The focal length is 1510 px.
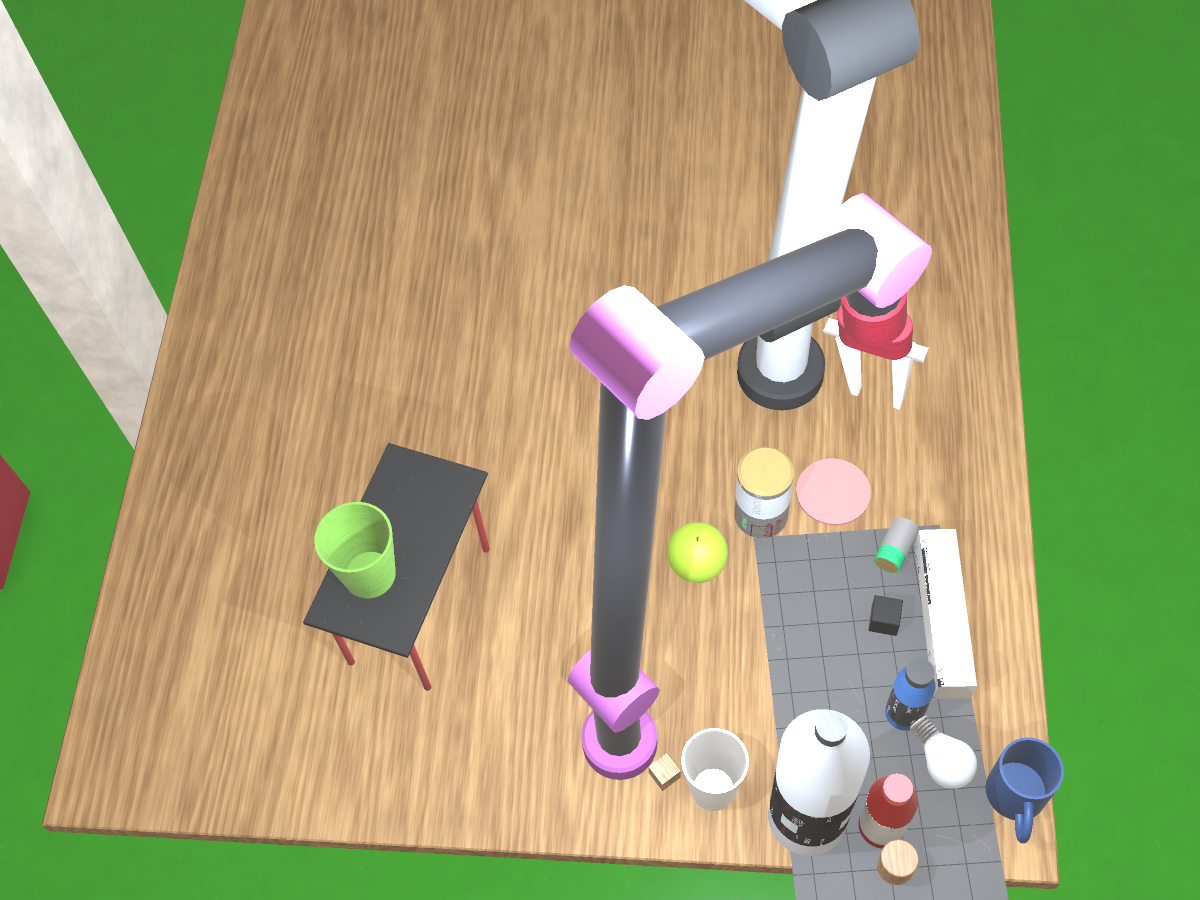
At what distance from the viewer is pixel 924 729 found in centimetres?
169.6

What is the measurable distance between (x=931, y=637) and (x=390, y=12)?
1.270m

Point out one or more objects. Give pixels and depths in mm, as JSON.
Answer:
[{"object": "cylinder", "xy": [897, 862], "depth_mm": 1625}, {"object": "bottle", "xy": [911, 694], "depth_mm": 1647}]

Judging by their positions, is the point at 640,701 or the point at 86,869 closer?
the point at 640,701

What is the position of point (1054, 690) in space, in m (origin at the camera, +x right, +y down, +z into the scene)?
(0.788, 0.417, 2.622)

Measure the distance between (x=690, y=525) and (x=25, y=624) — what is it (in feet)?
5.008

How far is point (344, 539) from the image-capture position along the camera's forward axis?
164.9cm

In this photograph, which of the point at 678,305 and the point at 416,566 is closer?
the point at 678,305

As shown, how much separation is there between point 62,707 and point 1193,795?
1.957m

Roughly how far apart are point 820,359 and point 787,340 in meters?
0.114

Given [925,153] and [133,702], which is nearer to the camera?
[133,702]

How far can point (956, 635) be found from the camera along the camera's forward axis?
1744 mm

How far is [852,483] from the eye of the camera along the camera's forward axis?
188.9cm

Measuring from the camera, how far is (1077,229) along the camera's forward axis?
10.147 feet

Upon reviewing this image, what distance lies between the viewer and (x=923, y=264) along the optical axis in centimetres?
125.5

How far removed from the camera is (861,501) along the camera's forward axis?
187.6 cm

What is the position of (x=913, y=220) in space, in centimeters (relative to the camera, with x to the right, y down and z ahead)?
(43.2, -31.6, 208.5)

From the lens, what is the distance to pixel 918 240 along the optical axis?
1226 millimetres
